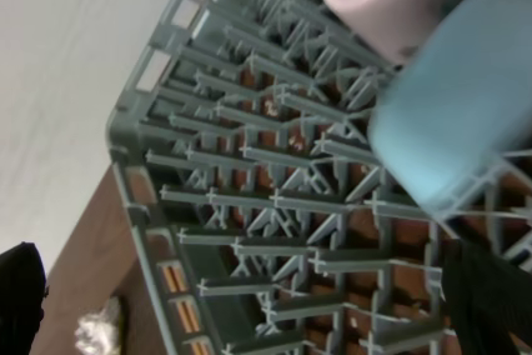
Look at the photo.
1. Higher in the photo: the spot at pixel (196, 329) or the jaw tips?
the jaw tips
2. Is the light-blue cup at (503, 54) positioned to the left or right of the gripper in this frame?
right
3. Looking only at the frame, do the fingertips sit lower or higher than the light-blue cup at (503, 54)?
lower
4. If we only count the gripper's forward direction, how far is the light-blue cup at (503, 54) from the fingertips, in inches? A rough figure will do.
4
